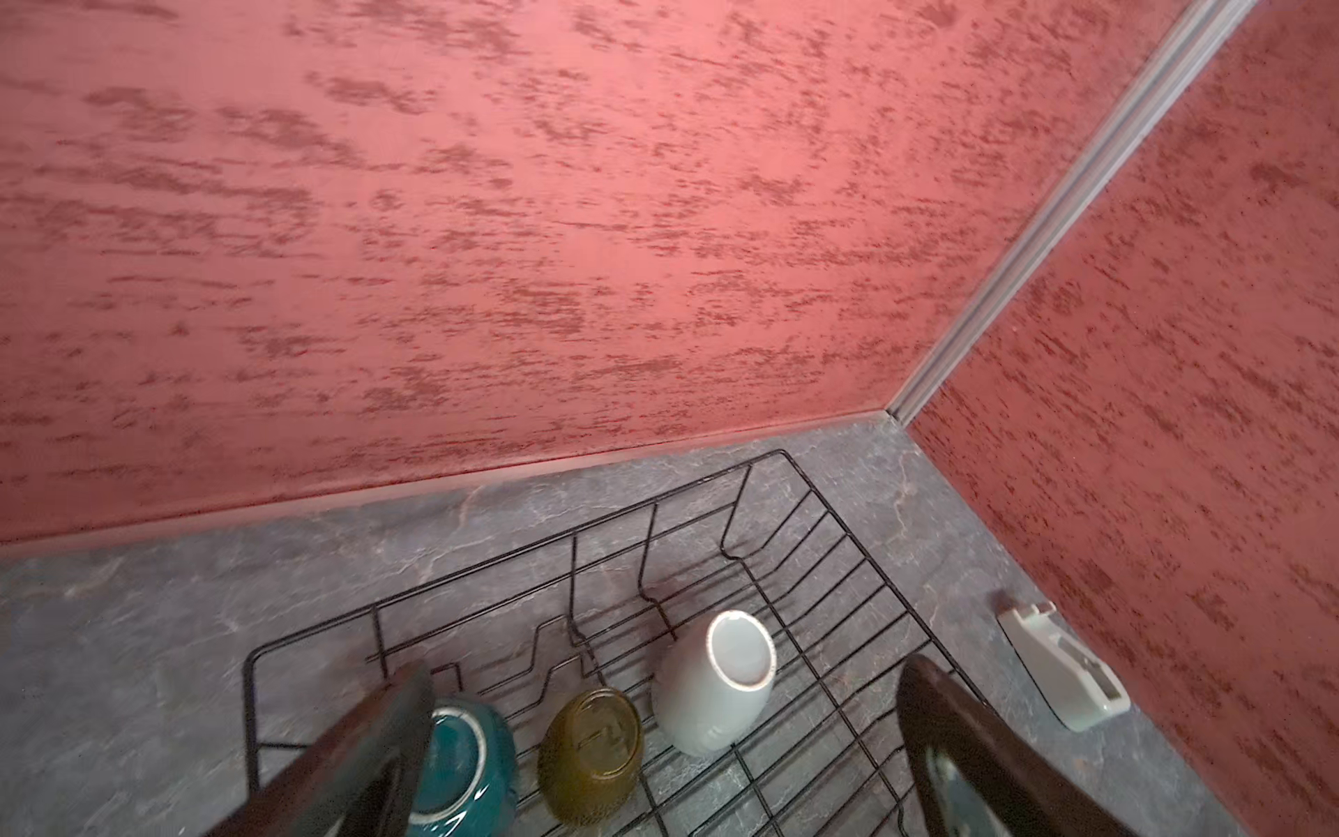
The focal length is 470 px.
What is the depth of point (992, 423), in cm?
72.5
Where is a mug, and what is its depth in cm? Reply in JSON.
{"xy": [718, 669], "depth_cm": 31.7}
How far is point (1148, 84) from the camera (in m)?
0.518
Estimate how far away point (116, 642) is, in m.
0.348
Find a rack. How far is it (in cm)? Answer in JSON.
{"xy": [746, 542], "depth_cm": 55.7}
